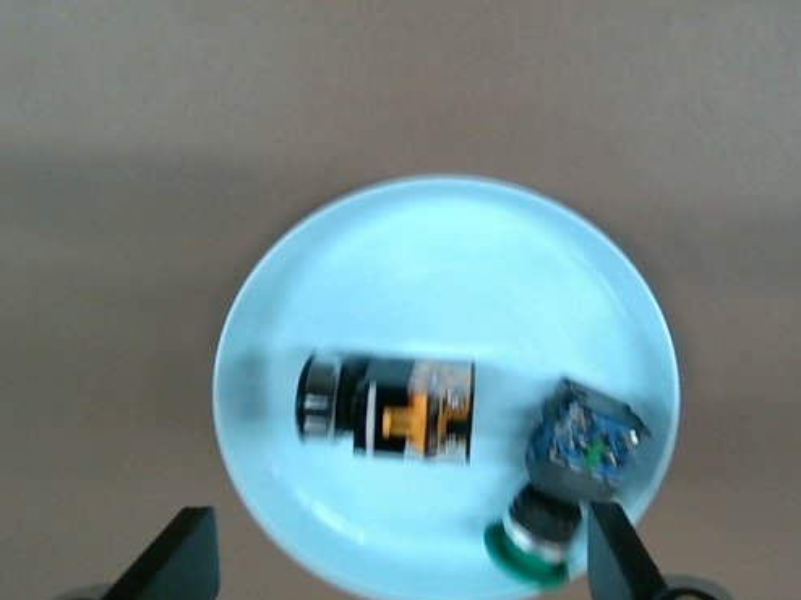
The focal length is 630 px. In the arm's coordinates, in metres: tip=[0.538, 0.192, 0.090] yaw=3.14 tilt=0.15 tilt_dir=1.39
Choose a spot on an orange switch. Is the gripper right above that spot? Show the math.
Orange switch: at (393, 415)
Going straight down, the gripper lands at: (423, 405)
Error right in the picture ≈ -0.011 m
Error up in the picture ≈ -0.004 m
Picture right, in the arm's axes = (cos(yaw), sin(yaw)) = (cos(3.14), sin(3.14)) = (-1.000, 0.002)
Picture up, in the arm's axes = (-sin(yaw), cos(yaw)) = (-0.002, -1.000)
Move = error right * picture right + error up * picture up = -0.011 * (-1.000, 0.002) + (-0.004) * (-0.002, -1.000) = (0.011, 0.004) m
Goal = tip + move = (0.538, 0.192) + (0.011, 0.004) = (0.549, 0.196) m
Distance to move = sqrt(0.011^2 + 0.004^2) = 0.012 m
Lined up (within 0.02 m)? 0.012 < 0.02, so yes
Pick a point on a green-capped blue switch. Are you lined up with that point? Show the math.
Green-capped blue switch: at (569, 469)
Going straight down, the gripper lands at: (423, 405)
Error right in the picture ≈ 0.056 m
Error up in the picture ≈ -0.030 m
Picture right, in the arm's axes = (cos(yaw), sin(yaw)) = (cos(3.14), sin(3.14)) = (-1.000, 0.002)
Picture up, in the arm's axes = (-sin(yaw), cos(yaw)) = (-0.002, -1.000)
Move = error right * picture right + error up * picture up = 0.056 * (-1.000, 0.002) + (-0.030) * (-0.002, -1.000) = (-0.056, 0.030) m
Goal = tip + move = (0.538, 0.192) + (-0.056, 0.030) = (0.482, 0.222) m
Distance to move = sqrt((-0.056)^2 + 0.030^2) = 0.064 m
Lined up (within 0.02 m)? 0.064 >= 0.02, so no
